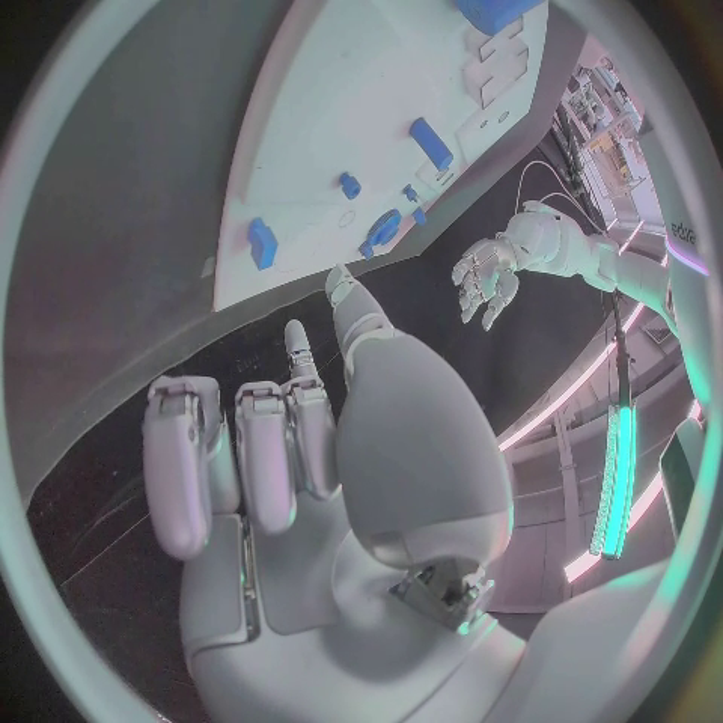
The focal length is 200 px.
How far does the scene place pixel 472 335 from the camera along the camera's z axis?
3.281 ft

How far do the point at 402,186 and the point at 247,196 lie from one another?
0.206m

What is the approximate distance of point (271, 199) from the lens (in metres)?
0.107

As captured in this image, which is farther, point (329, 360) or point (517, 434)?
point (517, 434)

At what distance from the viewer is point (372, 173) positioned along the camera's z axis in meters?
0.154

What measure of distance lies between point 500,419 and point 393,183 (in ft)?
4.278

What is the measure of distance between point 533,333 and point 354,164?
131.3 cm

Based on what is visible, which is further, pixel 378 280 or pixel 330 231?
pixel 378 280

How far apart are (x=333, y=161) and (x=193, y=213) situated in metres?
0.095

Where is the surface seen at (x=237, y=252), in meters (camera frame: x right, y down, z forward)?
(-0.094, -0.070, 0.139)

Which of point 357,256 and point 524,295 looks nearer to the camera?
point 357,256

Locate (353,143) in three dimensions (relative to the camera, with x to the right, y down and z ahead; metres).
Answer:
(-0.001, -0.117, 0.107)

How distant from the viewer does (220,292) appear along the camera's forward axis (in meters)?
0.163

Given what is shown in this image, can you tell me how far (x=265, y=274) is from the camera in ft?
0.634

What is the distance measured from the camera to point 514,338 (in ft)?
3.109

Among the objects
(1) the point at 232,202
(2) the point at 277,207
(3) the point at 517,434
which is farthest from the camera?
(3) the point at 517,434

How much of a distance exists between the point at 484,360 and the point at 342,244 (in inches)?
42.12

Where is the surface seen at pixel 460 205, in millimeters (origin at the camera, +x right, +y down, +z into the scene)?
(324, -381, 504)

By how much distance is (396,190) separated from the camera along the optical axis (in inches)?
8.82

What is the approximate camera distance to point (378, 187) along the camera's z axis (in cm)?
18.6

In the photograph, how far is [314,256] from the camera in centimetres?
23.7

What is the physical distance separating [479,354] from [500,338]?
0.150m

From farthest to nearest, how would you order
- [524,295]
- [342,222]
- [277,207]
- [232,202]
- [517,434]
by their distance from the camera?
[517,434], [524,295], [342,222], [277,207], [232,202]
